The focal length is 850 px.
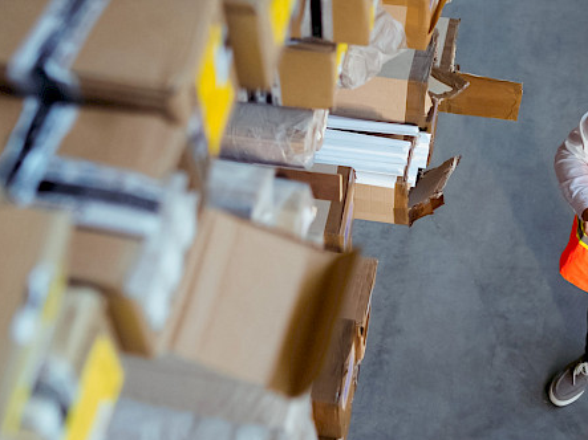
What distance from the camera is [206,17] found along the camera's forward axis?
1359mm

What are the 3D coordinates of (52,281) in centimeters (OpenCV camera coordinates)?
(-31, 8, 113)

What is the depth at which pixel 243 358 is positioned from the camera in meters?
1.67

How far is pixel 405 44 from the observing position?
11.1 feet

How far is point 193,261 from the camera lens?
1.57 metres

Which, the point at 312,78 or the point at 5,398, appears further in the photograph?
the point at 312,78

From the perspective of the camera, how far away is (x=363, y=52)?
3.00 meters

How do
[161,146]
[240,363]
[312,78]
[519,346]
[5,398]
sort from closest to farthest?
[5,398], [161,146], [240,363], [312,78], [519,346]

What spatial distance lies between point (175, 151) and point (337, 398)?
138cm

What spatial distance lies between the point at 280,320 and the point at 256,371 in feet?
0.37

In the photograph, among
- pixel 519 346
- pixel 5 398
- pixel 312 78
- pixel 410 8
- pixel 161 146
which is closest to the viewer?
pixel 5 398

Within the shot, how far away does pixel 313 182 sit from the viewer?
2826 mm

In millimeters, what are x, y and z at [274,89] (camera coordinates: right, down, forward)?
(-50, -338, 2201)

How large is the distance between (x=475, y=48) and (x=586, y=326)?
6.41ft

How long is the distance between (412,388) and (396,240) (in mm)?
831

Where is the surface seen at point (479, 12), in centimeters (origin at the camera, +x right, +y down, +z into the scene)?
(117, -131, 528)

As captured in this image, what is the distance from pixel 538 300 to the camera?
408cm

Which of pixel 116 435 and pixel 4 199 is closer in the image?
pixel 4 199

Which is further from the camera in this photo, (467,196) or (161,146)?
(467,196)

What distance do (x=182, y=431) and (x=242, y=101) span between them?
3.65ft

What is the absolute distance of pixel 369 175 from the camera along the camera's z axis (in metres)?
3.64

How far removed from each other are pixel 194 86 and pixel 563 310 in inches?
123

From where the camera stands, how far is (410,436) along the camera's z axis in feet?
12.2
